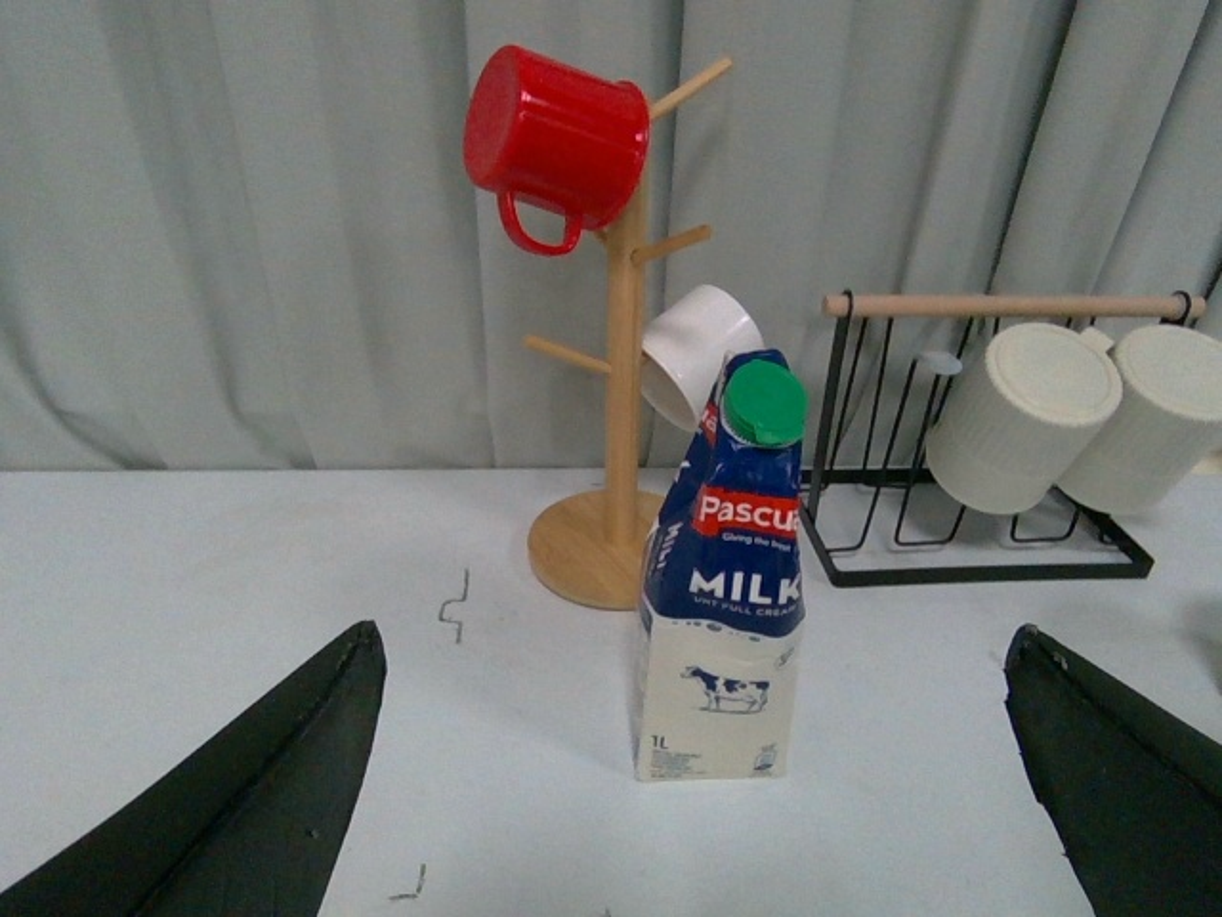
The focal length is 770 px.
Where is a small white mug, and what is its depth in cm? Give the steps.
Location: (1028, 405)
Endpoints: (953, 497), (1091, 328)
Span in pixels = sqrt((1091 - 953)**2 + (497 - 328)**2) = 218 px
Real span ~ 12.7 cm
Distance = focal length * real span / span in pixels = 770 * 12.7 / 218 = 44.9 cm
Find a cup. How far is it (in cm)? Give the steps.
Location: (558, 134)
Endpoints: (521, 245), (577, 70)
Span in pixels = sqrt((577 - 521)**2 + (245 - 70)**2) = 184 px
Real span ~ 8.2 cm
Distance = focal length * real span / span in pixels = 770 * 8.2 / 184 = 34.3 cm
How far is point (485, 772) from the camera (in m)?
0.382
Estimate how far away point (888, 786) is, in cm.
37.8
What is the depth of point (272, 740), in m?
0.075
